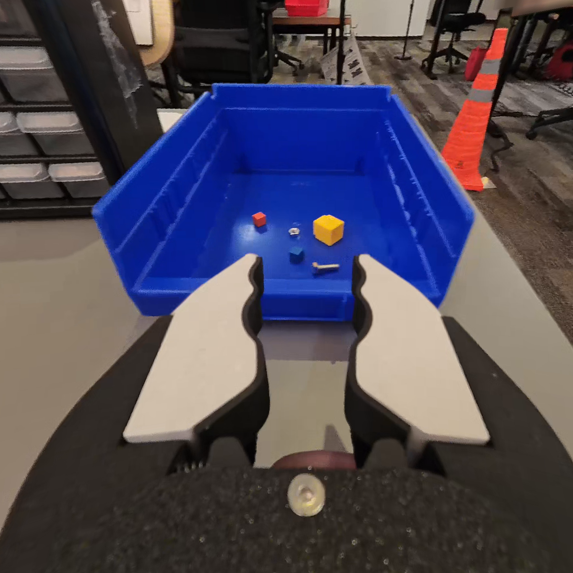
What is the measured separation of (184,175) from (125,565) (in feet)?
0.90

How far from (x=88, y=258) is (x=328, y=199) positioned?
26.0 centimetres

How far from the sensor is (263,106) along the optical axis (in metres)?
0.38

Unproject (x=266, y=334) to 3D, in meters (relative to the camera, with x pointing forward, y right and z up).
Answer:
(0.238, -0.014, -0.036)

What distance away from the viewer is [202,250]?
310 millimetres

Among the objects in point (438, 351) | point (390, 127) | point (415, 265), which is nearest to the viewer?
point (438, 351)

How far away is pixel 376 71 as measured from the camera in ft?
12.33

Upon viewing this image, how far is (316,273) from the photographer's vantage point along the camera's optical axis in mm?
278

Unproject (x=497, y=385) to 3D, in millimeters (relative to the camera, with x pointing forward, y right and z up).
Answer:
(68, 50, -23)

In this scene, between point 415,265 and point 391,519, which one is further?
point 415,265

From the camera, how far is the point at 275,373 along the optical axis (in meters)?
0.21

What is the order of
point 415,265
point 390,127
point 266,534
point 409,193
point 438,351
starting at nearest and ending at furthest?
point 266,534
point 438,351
point 415,265
point 409,193
point 390,127

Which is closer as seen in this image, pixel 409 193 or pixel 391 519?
pixel 391 519

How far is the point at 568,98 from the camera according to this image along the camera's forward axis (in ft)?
9.15

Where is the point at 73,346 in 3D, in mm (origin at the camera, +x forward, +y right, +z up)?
(242, -154, -43)

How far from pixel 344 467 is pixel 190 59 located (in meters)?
2.05

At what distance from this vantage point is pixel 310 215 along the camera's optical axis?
13.65 inches

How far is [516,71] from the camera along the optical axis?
353.1 cm

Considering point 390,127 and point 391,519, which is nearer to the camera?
point 391,519

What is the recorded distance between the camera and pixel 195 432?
0.06 m

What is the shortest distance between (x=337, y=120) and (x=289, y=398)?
0.34 metres

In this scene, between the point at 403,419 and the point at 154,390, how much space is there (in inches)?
2.18
